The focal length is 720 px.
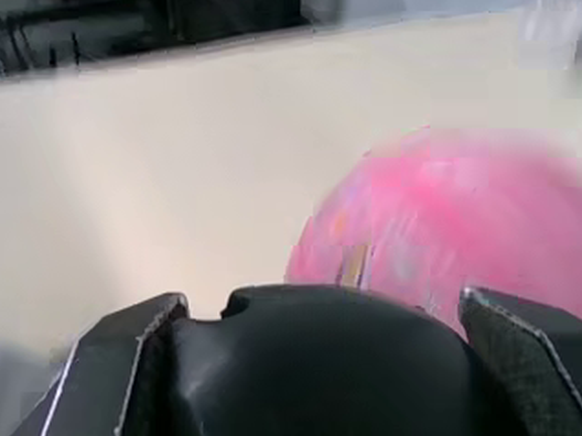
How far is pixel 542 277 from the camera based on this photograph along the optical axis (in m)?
0.276

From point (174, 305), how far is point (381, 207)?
8.63 inches

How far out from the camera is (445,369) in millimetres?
80

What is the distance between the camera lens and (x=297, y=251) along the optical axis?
33.9cm

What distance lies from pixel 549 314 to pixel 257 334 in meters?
0.033

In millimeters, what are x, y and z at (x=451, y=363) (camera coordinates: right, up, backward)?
(18, -16, -81)

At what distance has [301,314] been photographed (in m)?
0.083

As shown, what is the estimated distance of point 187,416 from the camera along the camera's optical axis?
7.1 cm

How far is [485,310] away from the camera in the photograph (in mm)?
90

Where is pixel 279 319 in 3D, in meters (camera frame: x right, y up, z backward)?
(-0.001, -0.011, -0.081)

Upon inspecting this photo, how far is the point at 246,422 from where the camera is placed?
6.9 cm

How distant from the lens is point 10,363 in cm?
30.6

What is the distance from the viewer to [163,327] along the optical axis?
84 millimetres

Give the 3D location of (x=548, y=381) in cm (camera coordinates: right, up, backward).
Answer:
(2.6, -1.6, -7.2)

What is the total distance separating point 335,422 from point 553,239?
235 millimetres

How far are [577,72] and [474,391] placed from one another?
708 millimetres

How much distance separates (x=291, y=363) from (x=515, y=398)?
0.026 metres
